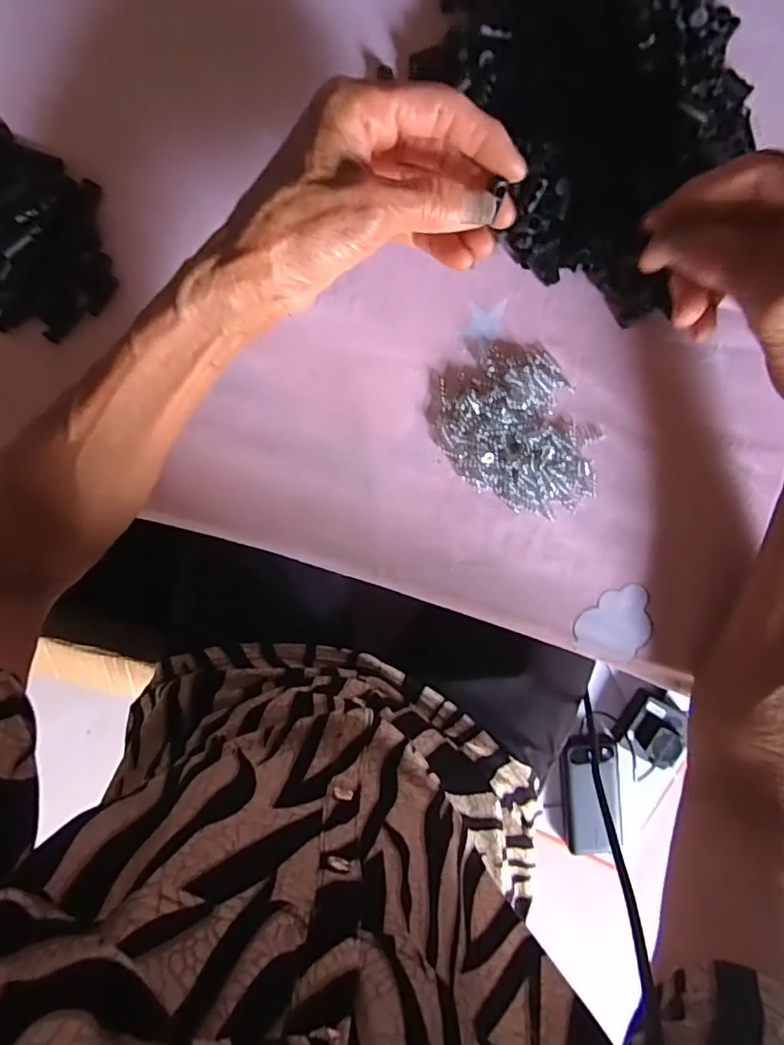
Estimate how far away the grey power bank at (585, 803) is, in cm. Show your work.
Edge pixels: (583, 732), (592, 855)
Physical size ~ 16.3 cm
Size in pixels = sqrt((592 - 583)**2 + (855 - 732)**2) = 123 px
Focal length ~ 560 px
Depth = focal length * physical size / size in pixels = 560 * 16.3 / 123 = 74.2 cm
